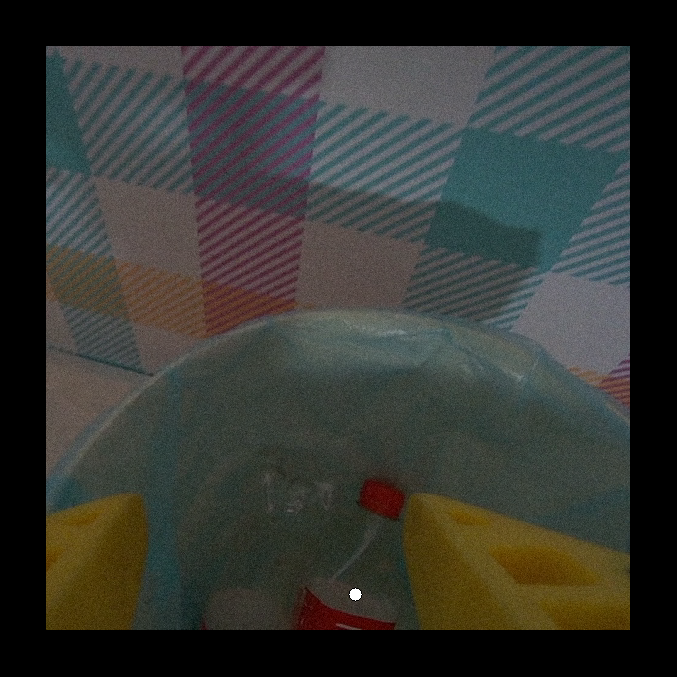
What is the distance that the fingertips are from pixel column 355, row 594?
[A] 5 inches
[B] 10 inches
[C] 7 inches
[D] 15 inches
B
